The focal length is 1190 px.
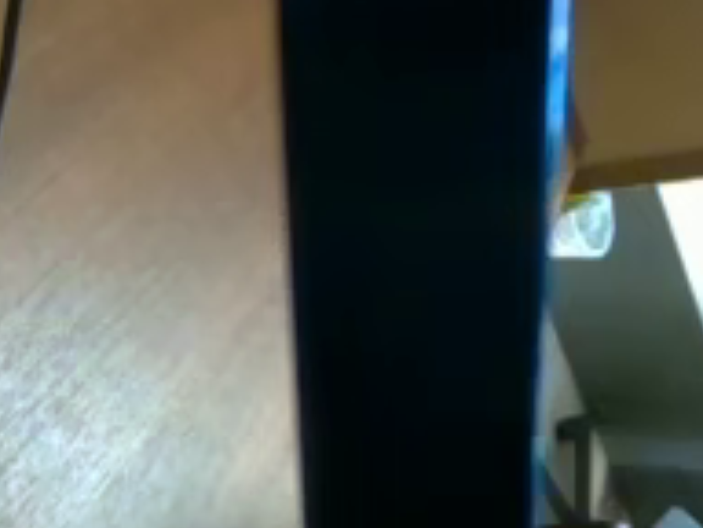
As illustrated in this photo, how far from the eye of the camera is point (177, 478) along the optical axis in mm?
507

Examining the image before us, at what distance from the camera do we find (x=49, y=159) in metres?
0.463

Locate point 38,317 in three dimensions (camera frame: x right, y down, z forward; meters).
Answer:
(-0.114, 0.019, 0.450)

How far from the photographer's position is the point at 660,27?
89.6 cm

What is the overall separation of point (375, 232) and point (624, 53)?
2.970ft

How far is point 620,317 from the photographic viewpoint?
301.1cm

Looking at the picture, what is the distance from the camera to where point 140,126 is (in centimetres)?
51.2

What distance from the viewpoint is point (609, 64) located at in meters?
0.932

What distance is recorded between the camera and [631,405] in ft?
10.166

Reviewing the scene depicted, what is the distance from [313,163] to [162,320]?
461 millimetres

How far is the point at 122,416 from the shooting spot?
483mm

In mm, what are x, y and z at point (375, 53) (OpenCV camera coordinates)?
(1, -10, 53)

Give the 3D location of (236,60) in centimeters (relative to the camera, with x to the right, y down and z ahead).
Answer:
(-5.5, -10.0, 58.1)

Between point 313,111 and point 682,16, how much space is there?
34.94 inches

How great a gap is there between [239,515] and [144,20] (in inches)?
8.71

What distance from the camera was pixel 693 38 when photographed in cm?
89.0
